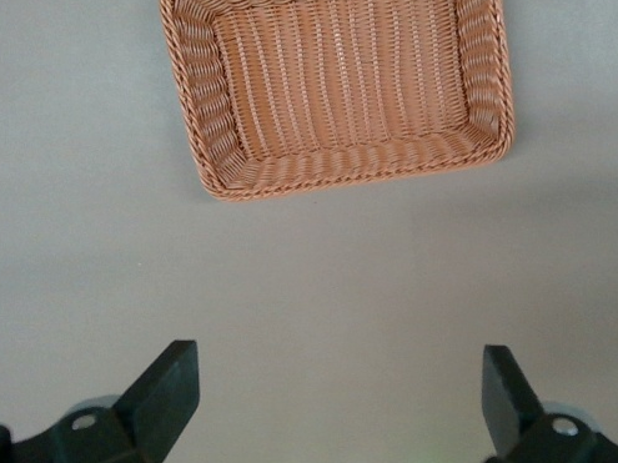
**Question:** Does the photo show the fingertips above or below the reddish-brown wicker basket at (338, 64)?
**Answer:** below

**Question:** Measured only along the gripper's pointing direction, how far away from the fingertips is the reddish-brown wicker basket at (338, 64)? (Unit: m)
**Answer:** 0.409

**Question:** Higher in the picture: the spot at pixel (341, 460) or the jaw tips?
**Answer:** the jaw tips

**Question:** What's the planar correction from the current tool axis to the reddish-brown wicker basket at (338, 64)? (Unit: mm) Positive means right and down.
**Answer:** (-29, -170)

